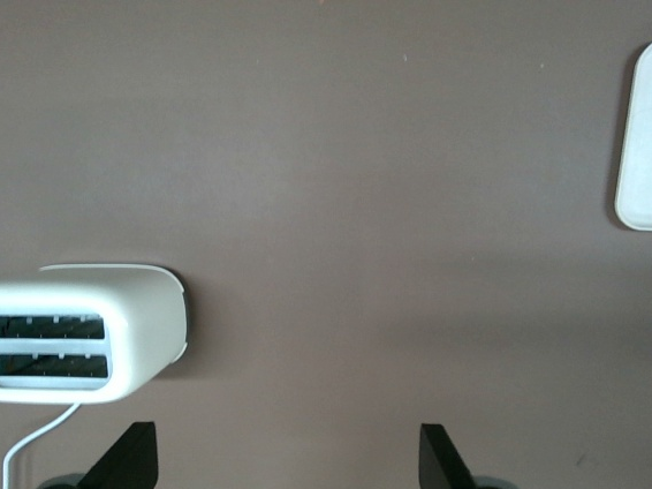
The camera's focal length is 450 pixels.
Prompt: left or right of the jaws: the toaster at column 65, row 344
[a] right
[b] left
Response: b

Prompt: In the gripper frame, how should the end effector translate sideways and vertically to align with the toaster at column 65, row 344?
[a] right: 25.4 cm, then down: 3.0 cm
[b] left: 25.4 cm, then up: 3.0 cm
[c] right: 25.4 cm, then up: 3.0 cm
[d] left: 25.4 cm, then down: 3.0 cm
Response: d

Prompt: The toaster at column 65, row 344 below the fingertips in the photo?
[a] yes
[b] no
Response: b

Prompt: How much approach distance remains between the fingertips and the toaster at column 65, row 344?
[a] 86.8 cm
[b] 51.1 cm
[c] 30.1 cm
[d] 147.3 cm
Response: c

